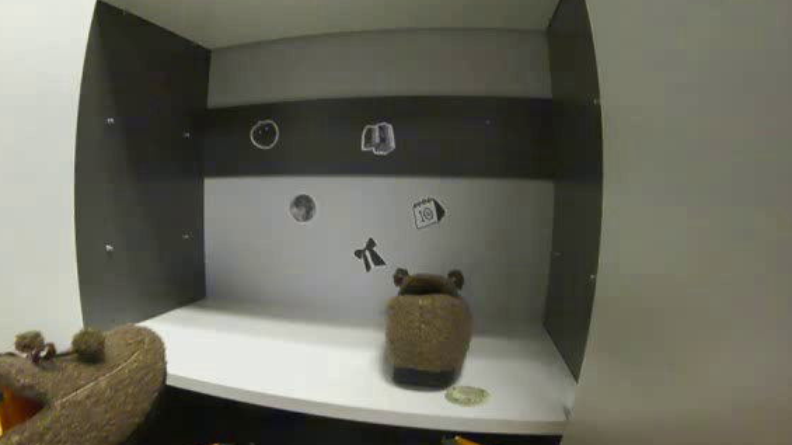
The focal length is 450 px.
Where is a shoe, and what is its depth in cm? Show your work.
Position in the image: (428, 330)
Opposite edges: (384, 329), (471, 329)
Span in the image = 471 - 384 = 87 px
Physical span: about 7.5 cm
Distance from the camera = focal length * physical span / span in the image = 450 * 7.5 / 87 = 38.8 cm
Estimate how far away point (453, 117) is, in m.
0.547
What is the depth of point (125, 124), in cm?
47.4
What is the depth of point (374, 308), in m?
0.615
